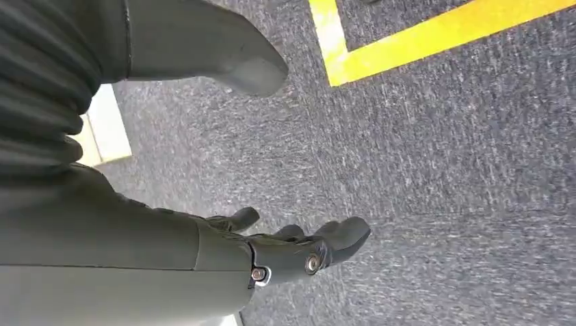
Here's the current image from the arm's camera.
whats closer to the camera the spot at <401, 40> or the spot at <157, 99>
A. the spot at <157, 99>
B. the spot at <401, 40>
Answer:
B
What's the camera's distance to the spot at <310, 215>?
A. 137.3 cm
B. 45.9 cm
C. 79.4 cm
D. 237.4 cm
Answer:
C
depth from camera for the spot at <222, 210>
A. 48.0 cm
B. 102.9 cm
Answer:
B
